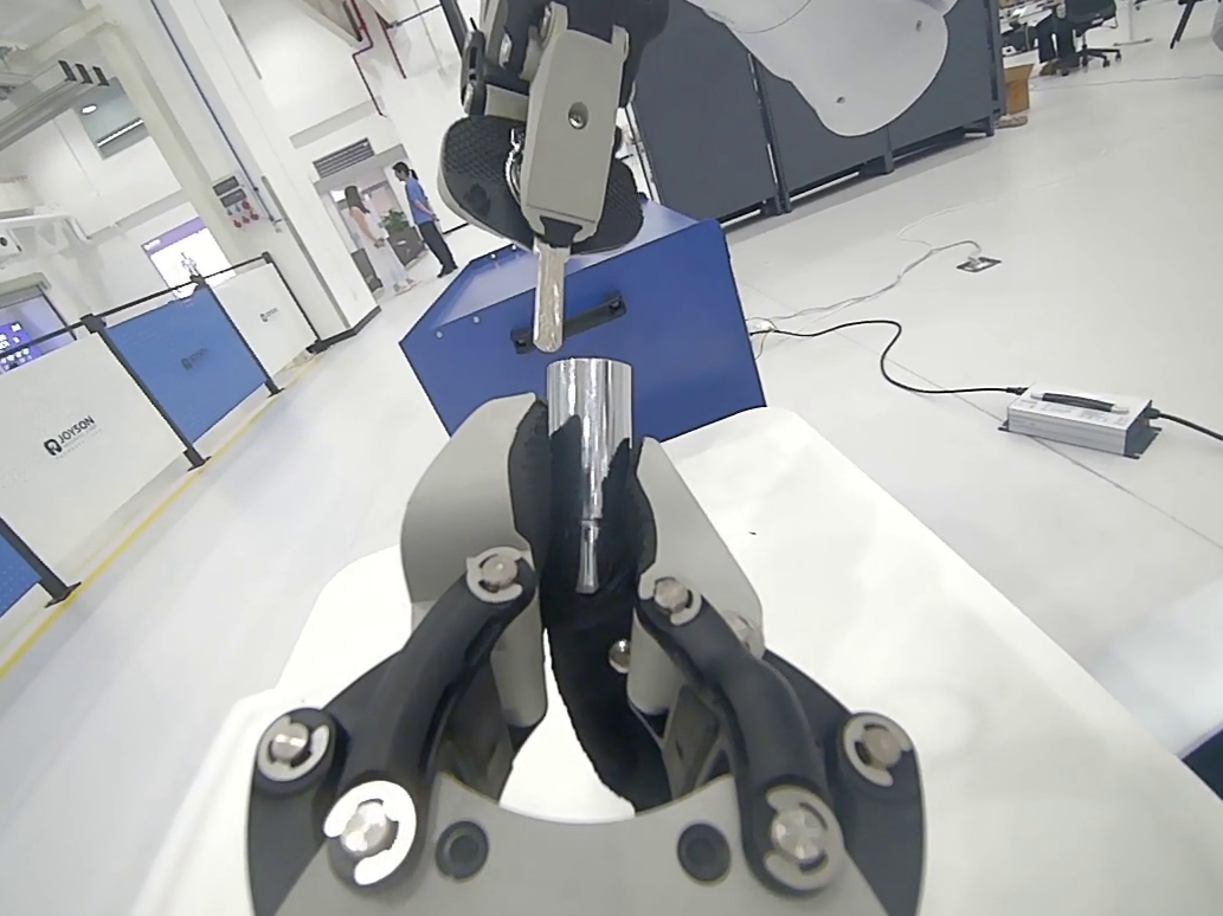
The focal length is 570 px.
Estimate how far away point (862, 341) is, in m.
2.04
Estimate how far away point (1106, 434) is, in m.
1.17
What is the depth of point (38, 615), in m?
2.67
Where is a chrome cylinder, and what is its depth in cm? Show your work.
Pixel: (589, 392)
Edge pixels: (589, 357), (589, 593)
Span in the image = 593 - 357 = 236 px
Physical span ≈ 5.2 cm
Depth = focal length × physical span / span in the image = 570 × 5.2 / 236 = 12.6 cm
